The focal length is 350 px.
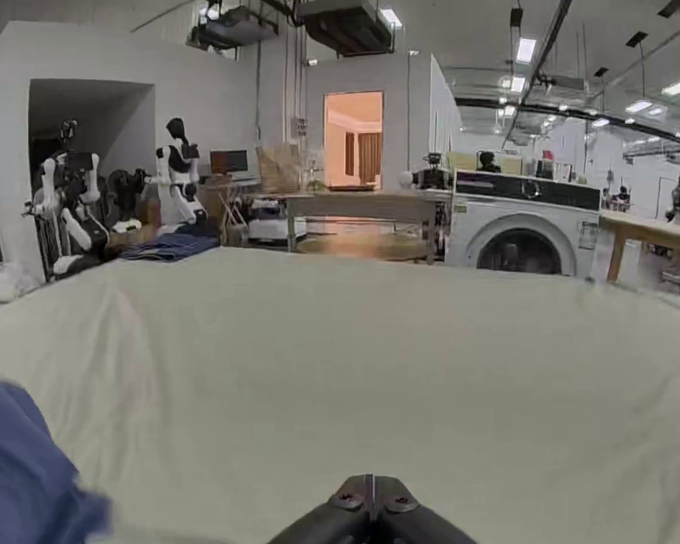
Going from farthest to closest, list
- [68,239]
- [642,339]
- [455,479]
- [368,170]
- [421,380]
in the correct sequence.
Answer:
[368,170] → [68,239] → [642,339] → [421,380] → [455,479]

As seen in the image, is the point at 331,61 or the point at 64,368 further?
the point at 331,61

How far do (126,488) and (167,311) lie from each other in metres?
0.429

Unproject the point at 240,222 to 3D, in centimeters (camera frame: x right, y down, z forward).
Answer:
(-132.8, -68.2, 462.9)

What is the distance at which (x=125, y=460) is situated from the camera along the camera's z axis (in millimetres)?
264

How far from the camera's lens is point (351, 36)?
16.389 feet

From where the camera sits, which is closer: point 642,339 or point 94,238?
point 642,339

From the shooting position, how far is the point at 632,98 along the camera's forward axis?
5688 millimetres

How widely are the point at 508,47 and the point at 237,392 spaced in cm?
920.7

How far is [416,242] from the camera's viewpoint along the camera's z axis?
199.3cm

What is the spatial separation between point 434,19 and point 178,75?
19.254 feet

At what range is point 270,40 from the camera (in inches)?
221.29

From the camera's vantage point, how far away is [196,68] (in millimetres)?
4911

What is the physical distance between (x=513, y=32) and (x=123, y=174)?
836.4 cm

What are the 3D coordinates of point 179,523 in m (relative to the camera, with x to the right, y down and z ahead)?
(-0.128, 0.183, 0.205)

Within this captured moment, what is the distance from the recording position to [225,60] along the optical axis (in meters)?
5.434

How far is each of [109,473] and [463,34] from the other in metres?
9.338

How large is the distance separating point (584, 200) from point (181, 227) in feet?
11.960

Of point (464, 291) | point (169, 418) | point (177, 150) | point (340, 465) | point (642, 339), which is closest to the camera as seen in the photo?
point (340, 465)

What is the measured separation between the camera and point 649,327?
508 mm

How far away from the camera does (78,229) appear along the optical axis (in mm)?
2464

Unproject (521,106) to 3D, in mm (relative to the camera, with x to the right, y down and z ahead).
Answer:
(3945, -3869, 6814)

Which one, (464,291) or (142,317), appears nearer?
(142,317)
